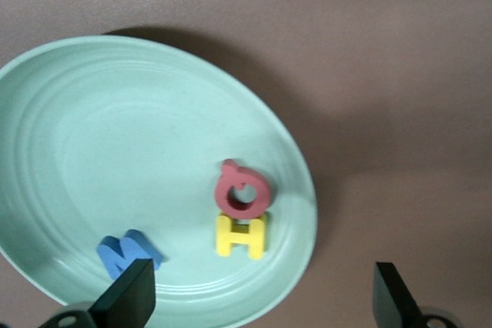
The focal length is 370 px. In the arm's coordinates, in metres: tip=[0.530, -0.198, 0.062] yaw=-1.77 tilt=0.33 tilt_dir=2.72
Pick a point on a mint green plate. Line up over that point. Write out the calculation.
Mint green plate: pixel (122, 145)
Going straight down, the gripper lands at: (278, 202)
Gap right in the picture: about -0.092 m
Gap up in the picture: about 0.035 m
Picture right, in the arm's axes = (cos(yaw), sin(yaw)) = (cos(-1.77), sin(-1.77)) = (-0.198, -0.980)
Picture up, in the arm's axes = (-sin(yaw), cos(yaw)) = (0.980, -0.198)
Move = gap right * picture right + gap up * picture up = -0.092 * (-0.198, -0.980) + 0.035 * (0.980, -0.198) = (0.053, 0.083) m
New position = tip + move = (0.530, -0.198) + (0.053, 0.083) = (0.583, -0.115) m
Length of the move = sqrt(0.053^2 + 0.083^2) = 0.098 m
Already lined up (within 0.02 m)? 0.098 >= 0.02, so no
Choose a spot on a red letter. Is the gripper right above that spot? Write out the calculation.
Red letter: pixel (239, 189)
Going straight down, the gripper lands at: (278, 202)
Gap right in the picture: about -0.022 m
Gap up in the picture: about 0.012 m
Picture right, in the arm's axes = (cos(yaw), sin(yaw)) = (cos(-1.77), sin(-1.77)) = (-0.198, -0.980)
Picture up, in the arm's axes = (-sin(yaw), cos(yaw)) = (0.980, -0.198)
Move = gap right * picture right + gap up * picture up = -0.022 * (-0.198, -0.980) + 0.012 * (0.980, -0.198) = (0.016, 0.019) m
New position = tip + move = (0.530, -0.198) + (0.016, 0.019) = (0.546, -0.179) m
Length of the move = sqrt(0.016^2 + 0.019^2) = 0.025 m
Lined up (within 0.02 m)? 0.025 >= 0.02, so no
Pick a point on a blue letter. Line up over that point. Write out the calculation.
Blue letter: pixel (127, 252)
Going straight down, the gripper lands at: (278, 202)
Gap right in the picture: about -0.101 m
Gap up in the picture: about -0.040 m
Picture right, in the arm's axes = (cos(yaw), sin(yaw)) = (cos(-1.77), sin(-1.77)) = (-0.198, -0.980)
Picture up, in the arm's axes = (-sin(yaw), cos(yaw)) = (0.980, -0.198)
Move = gap right * picture right + gap up * picture up = -0.101 * (-0.198, -0.980) + (-0.040) * (0.980, -0.198) = (-0.019, 0.107) m
New position = tip + move = (0.530, -0.198) + (-0.019, 0.107) = (0.511, -0.091) m
Length of the move = sqrt((-0.019)^2 + 0.107^2) = 0.109 m
Already lined up (within 0.02 m)? 0.109 >= 0.02, so no
